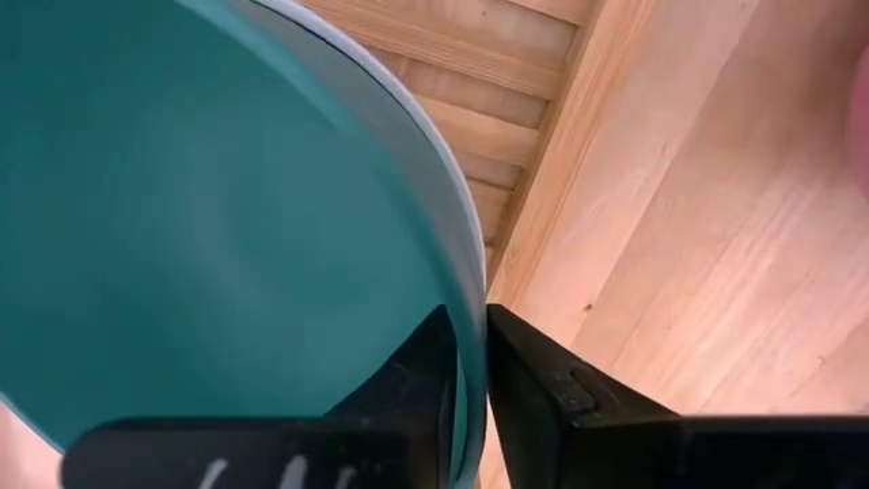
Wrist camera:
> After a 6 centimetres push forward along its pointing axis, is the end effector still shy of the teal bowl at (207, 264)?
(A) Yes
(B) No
(B)
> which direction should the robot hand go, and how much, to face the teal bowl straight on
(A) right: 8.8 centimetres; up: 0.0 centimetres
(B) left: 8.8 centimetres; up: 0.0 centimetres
(B)
